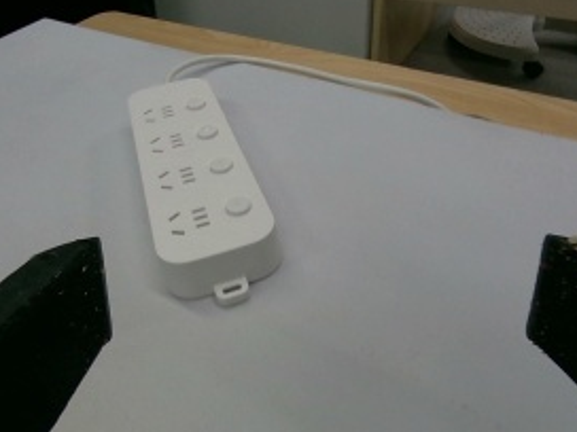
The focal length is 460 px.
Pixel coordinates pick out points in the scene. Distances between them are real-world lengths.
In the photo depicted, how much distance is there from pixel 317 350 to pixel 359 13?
1436 millimetres

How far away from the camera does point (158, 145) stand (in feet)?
1.04

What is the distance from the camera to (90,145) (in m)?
0.38

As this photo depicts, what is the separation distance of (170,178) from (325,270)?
0.11 meters

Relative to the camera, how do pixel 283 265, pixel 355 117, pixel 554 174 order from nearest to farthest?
pixel 283 265 → pixel 554 174 → pixel 355 117

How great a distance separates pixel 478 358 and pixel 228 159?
0.594 feet

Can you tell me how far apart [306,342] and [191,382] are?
5.9cm

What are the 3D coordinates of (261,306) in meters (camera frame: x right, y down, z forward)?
(-0.015, 0.049, 0.250)

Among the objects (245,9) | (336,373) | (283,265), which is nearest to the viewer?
(336,373)

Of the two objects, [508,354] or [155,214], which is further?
[155,214]

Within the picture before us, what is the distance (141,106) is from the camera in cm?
35.6

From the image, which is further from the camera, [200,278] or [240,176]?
[240,176]

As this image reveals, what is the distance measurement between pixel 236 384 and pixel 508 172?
231mm

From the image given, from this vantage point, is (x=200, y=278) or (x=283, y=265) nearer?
(x=200, y=278)

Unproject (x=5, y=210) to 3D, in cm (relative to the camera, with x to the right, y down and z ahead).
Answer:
(-20.2, -0.4, 32.2)

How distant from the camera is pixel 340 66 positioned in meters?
0.50

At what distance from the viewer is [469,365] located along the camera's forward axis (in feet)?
0.72

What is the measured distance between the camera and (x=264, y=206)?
263 mm

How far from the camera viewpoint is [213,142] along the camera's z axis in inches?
12.32

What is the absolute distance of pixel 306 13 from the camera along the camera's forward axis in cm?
155.4

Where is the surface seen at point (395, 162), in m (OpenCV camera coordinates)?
(0.077, -0.039, 0.336)

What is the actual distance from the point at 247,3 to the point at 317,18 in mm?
281

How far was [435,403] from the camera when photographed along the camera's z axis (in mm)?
206
